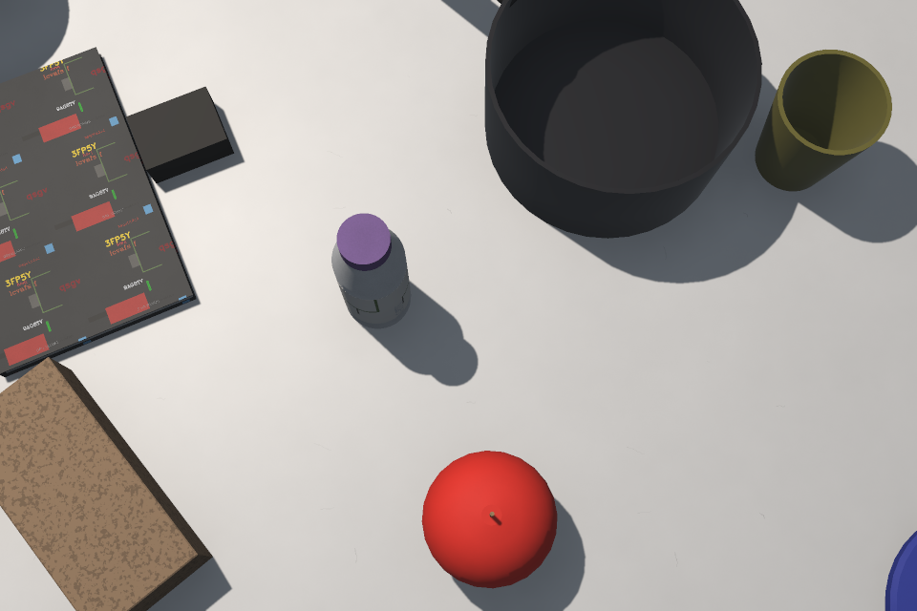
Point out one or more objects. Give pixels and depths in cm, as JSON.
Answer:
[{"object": "bottle", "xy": [372, 271], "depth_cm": 63.2}, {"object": "pot", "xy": [616, 106], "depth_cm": 77.3}]

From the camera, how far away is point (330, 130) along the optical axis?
0.77 metres

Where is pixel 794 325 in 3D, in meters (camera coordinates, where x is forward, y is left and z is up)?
(0.739, -0.223, -0.013)

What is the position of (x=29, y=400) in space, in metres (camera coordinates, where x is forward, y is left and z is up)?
(0.679, 0.262, -0.058)

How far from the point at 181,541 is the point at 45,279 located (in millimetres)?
205

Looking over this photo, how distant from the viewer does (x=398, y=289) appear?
0.67 meters

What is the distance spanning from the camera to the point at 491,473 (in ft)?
2.12

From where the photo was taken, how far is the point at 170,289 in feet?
2.40

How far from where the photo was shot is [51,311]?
72.7cm

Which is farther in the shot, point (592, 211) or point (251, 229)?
point (251, 229)

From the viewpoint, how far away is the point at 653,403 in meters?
0.73

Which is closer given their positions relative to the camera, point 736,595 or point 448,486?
point 448,486

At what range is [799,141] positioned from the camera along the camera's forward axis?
2.209 feet

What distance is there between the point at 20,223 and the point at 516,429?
0.36 meters

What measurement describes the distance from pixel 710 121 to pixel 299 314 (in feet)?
1.02

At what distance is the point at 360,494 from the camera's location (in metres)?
0.71

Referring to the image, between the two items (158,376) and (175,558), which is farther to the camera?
(158,376)

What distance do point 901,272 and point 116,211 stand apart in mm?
529
